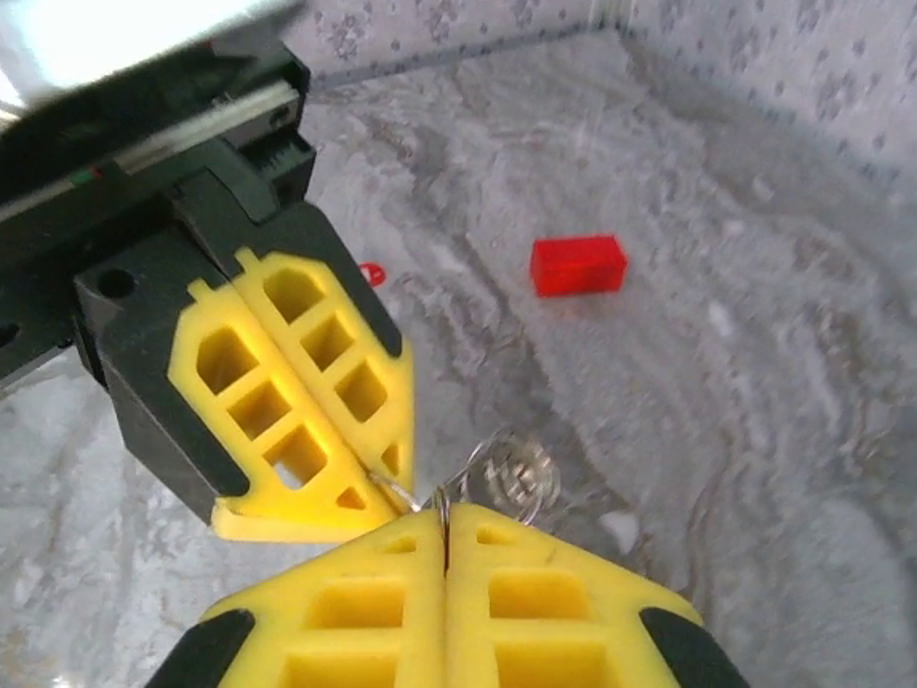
Query: How long is the red block at (x=567, y=264) physically?
A) 13.3 cm B) 6.5 cm C) 3.1 cm D) 1.5 cm
Result: B
Query: Determine the physical width of the red block at (x=567, y=264).
A) 3.9 cm B) 2.1 cm
Result: A
